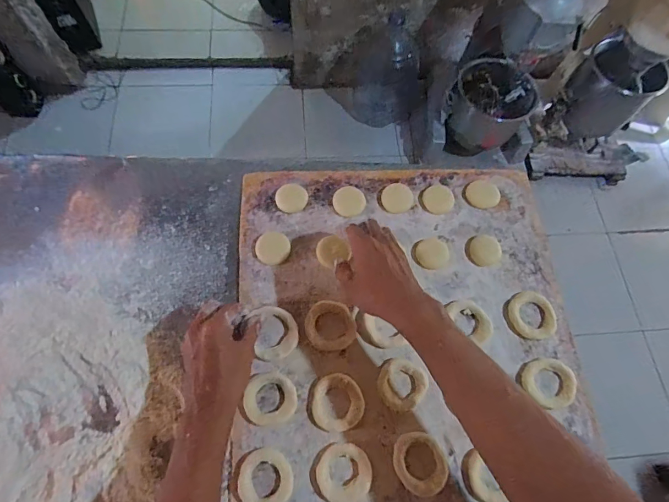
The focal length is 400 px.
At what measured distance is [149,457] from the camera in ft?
1.43

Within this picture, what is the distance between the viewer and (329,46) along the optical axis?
1750mm

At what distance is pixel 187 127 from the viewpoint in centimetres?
171.0

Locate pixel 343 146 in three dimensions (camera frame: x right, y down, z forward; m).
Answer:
(0.038, -0.473, 1.810)

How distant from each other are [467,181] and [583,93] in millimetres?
1406

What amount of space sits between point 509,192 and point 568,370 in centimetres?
25.3

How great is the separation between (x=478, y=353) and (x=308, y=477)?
0.753ft

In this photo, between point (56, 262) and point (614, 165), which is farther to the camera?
point (614, 165)

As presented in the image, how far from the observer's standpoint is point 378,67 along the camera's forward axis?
5.697ft

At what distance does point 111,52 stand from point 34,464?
197.4 centimetres

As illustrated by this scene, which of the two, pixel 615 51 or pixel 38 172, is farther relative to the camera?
pixel 615 51

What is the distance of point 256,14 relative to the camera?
199.1cm

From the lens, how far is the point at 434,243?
539 millimetres

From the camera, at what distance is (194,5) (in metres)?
2.07

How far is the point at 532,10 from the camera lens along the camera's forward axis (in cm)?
122.7

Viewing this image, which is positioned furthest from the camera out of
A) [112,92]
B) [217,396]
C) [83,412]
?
[112,92]

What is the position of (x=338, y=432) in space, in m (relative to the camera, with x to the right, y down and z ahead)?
(0.004, 0.205, 0.452)

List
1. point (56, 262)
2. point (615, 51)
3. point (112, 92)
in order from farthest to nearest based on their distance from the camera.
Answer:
point (112, 92), point (615, 51), point (56, 262)

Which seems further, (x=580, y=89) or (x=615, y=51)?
(x=580, y=89)

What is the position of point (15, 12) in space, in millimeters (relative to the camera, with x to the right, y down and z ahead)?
(-1209, -902, 1521)

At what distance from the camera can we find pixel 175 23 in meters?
1.99

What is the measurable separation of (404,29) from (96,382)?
1633 millimetres

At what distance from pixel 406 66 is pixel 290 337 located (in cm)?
153.3
